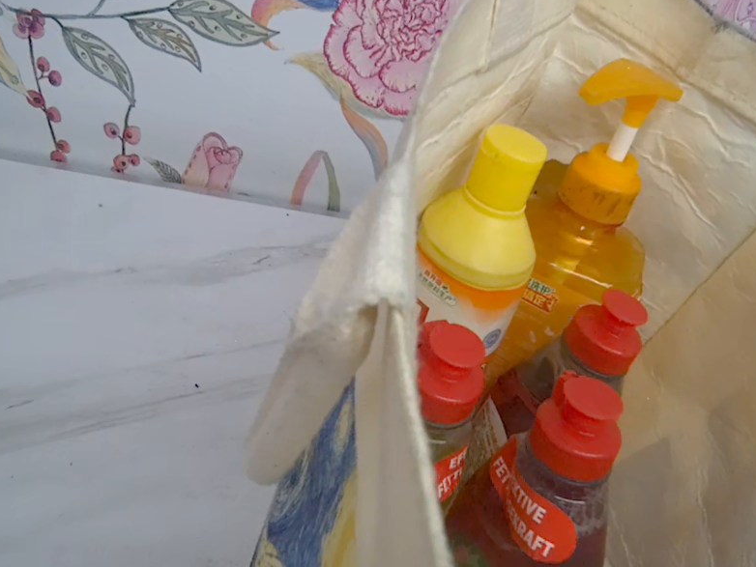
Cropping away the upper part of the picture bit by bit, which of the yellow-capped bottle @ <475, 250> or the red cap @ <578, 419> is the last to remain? the red cap
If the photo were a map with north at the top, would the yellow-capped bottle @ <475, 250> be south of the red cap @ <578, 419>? no
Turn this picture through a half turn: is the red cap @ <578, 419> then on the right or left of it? left
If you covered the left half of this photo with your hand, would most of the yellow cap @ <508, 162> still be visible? yes
